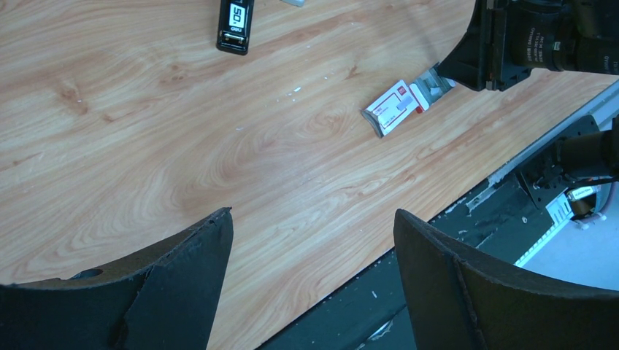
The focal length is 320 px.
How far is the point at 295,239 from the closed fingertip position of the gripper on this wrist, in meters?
0.189

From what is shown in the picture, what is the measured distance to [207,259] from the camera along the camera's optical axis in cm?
11.2

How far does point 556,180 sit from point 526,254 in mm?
120

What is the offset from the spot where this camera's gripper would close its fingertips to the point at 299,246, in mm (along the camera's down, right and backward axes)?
(54, -15, -182)

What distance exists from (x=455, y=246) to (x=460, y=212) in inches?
13.38

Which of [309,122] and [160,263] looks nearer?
[160,263]

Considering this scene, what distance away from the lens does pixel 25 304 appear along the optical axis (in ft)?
0.144

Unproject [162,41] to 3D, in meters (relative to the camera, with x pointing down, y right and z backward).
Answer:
(-0.133, -0.150, -0.306)

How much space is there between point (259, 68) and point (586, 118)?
519 millimetres

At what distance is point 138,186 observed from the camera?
11.28 inches

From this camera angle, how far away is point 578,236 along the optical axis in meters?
0.472

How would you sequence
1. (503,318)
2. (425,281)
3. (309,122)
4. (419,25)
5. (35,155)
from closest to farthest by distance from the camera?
(503,318) < (425,281) < (35,155) < (309,122) < (419,25)

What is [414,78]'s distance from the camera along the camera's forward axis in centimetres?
40.5

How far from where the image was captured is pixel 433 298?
99 millimetres

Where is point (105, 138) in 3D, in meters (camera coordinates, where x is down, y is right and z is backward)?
(-0.035, -0.189, -0.281)

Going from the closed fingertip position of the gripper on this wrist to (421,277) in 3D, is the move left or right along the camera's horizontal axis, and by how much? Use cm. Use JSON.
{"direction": "right", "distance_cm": 3.9}

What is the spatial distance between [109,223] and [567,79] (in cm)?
66.9

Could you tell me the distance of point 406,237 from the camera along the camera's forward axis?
127mm

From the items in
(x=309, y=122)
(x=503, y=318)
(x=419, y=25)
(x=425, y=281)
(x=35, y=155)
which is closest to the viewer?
(x=503, y=318)

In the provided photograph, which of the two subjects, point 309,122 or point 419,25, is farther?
point 419,25

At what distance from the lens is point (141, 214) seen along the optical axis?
285 mm

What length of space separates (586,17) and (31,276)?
1.499 ft

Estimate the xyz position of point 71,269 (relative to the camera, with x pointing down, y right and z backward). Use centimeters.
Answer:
(7.8, -20.6, -26.3)

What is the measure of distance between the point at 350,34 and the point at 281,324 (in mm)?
336

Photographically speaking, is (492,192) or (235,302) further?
(492,192)

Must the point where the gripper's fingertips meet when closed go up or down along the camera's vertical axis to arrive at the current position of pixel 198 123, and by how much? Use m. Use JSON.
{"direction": "up", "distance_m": 0.071}

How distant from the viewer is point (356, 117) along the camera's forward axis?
1.215 feet
